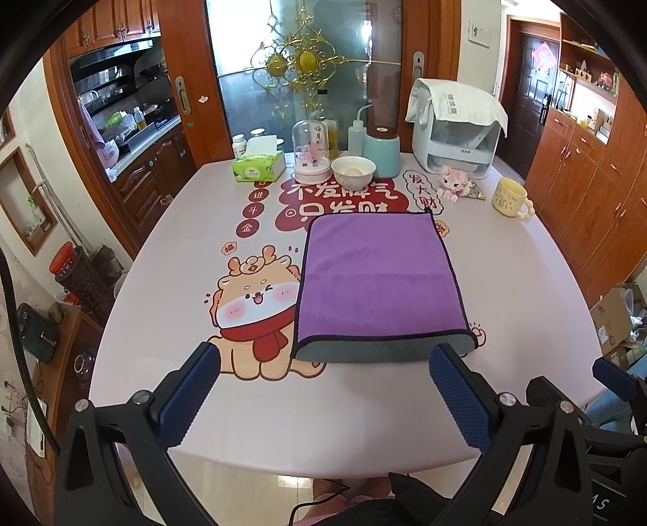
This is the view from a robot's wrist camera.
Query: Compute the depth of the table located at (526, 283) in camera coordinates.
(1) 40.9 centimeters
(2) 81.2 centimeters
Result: 1
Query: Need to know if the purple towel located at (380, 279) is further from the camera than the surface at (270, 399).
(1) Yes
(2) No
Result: 1
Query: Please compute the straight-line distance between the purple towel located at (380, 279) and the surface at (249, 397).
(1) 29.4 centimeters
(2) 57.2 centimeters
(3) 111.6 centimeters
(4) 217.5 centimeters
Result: 1
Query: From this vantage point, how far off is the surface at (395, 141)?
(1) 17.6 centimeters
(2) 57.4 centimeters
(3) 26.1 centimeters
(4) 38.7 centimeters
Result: 2
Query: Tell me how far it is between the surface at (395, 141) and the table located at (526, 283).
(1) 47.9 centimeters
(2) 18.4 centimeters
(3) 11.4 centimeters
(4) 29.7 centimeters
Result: 1
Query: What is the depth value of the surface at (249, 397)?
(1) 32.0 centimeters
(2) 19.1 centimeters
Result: 1
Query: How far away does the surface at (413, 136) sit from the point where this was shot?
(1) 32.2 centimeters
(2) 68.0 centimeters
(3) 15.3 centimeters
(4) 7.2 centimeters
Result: 2
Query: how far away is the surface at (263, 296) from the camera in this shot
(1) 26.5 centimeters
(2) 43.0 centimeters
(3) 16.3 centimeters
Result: 2
